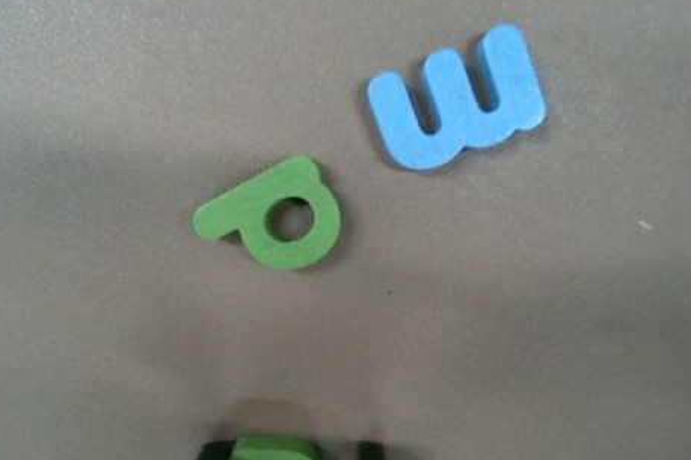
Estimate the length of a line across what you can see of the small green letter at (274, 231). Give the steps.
True size ≈ 2.3 cm
Endpoints: (247, 182), (295, 268)
Size in the image = √((295 − 247)² + (268 − 182)²) = 98 px
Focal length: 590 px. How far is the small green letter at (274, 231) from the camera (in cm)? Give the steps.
Depth = focal length × true size ÷ size in the image = 590 × 2.3 ÷ 98 = 13.8 cm
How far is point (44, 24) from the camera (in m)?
0.135
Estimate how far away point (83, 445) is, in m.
0.155
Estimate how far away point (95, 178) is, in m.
0.142
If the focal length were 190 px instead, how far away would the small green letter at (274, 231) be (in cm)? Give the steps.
Depth = focal length × true size ÷ size in the image = 190 × 2.3 ÷ 98 = 4.5 cm
